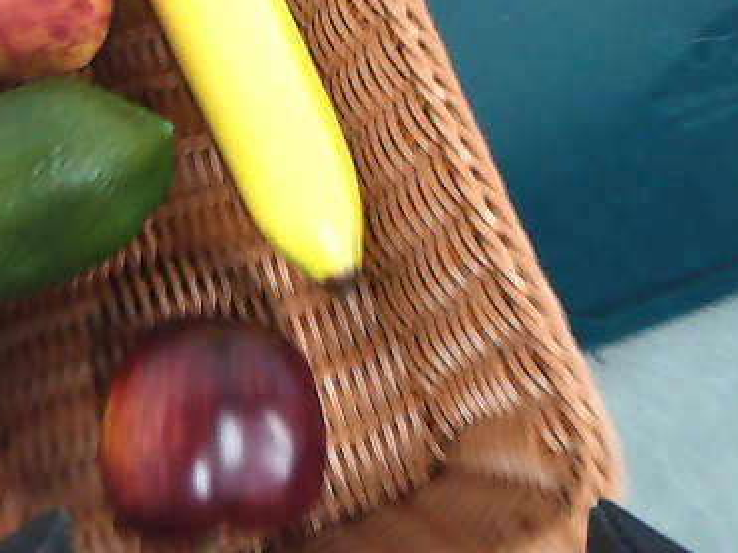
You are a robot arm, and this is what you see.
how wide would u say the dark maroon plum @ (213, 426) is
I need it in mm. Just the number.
60

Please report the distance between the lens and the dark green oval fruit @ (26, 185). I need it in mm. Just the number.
245

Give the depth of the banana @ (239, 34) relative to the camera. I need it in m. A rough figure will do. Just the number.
0.27

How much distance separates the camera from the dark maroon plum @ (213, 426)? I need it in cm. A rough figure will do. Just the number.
24

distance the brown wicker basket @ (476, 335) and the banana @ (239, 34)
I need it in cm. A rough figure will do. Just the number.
11

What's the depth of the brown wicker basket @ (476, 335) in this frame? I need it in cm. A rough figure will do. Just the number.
27

